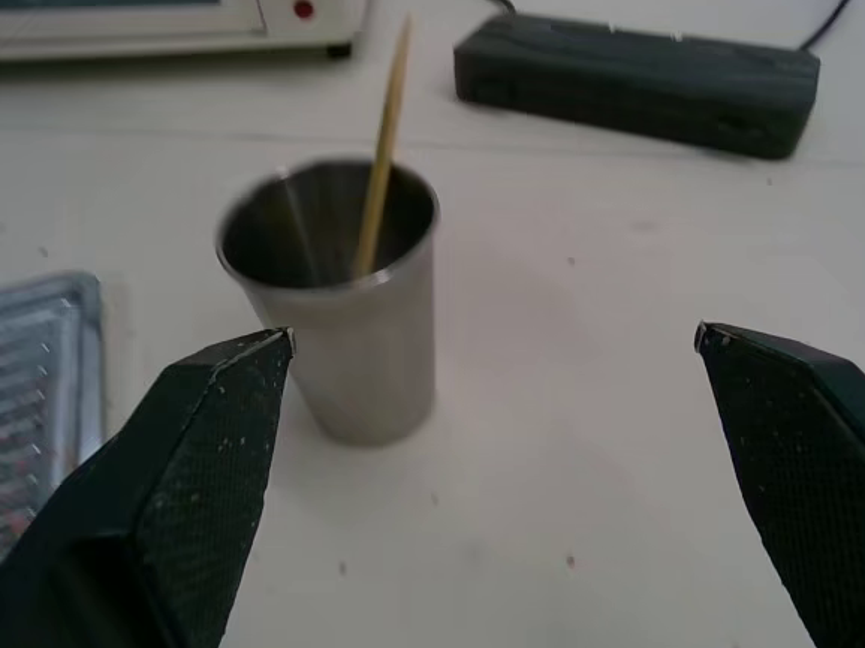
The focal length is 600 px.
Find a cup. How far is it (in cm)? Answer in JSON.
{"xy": [364, 365], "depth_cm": 17.8}
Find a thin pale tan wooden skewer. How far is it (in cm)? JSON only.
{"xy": [364, 261], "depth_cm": 19.3}
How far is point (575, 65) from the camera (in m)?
0.36
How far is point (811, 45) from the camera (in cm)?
41.8
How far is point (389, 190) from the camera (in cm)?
18.7
